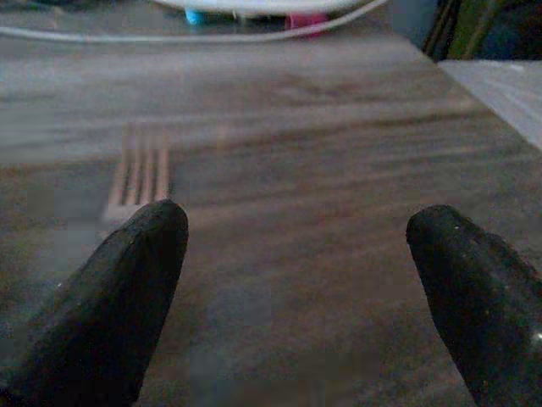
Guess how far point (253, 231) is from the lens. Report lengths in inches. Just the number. 4.6
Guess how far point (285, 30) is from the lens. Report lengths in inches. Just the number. 9.9
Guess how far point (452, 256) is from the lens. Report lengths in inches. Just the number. 3.0
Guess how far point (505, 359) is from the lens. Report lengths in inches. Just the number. 2.4
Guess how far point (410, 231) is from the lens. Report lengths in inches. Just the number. 4.1
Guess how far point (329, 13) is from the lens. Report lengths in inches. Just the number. 10.2
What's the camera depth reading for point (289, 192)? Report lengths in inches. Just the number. 5.2
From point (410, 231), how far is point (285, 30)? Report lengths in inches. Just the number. 8.0
